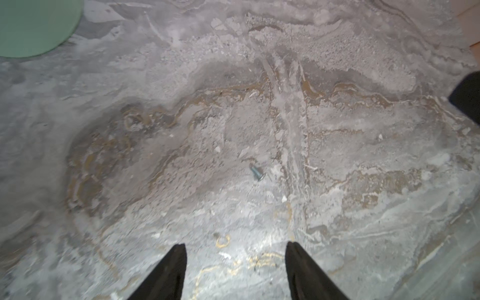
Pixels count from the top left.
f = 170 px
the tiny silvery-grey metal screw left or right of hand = right
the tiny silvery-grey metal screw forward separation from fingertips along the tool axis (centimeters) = 8.3
